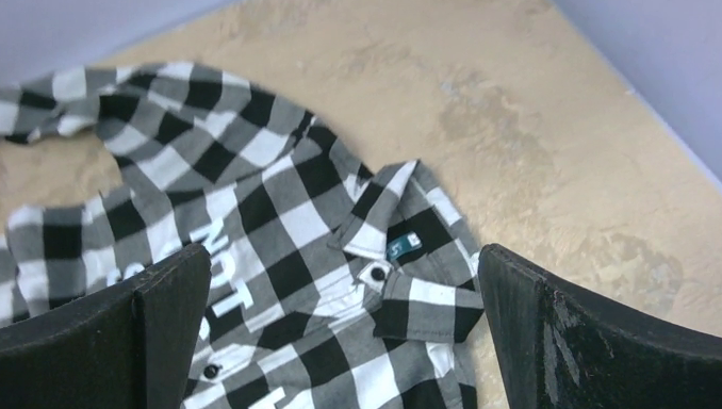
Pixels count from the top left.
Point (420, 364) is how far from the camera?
I'd say 36.9 cm.
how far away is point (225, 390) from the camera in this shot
38.9 cm, roughly.
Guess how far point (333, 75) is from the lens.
Looks like 52.2 cm.
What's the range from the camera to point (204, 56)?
Depth: 56.3 cm.
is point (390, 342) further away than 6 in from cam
yep
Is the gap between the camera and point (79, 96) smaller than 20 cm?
nope
